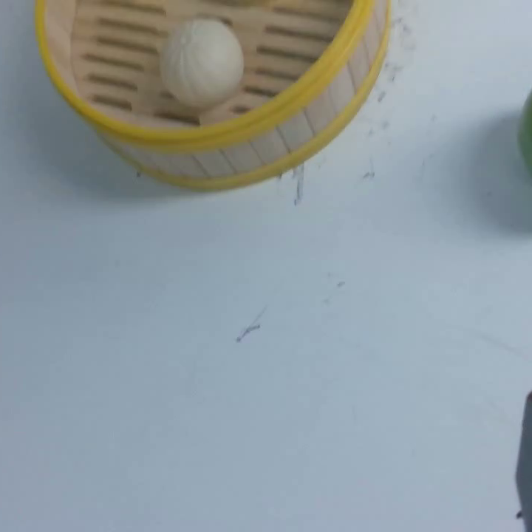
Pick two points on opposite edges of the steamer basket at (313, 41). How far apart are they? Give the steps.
Real size ≈ 18.6 cm
Opposite edges: (63, 94), (367, 94)
Size in pixels = 367 - 63 = 304 px
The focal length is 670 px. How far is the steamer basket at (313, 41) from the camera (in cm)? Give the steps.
Distance = focal length × real size / size in pixels = 670 × 18.6 / 304 = 41.0 cm
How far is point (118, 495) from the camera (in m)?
0.40
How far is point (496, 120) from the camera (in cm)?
40.7
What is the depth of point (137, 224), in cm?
45.0
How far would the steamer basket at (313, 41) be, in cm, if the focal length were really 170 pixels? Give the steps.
Distance = focal length × real size / size in pixels = 170 × 18.6 / 304 = 10.4 cm
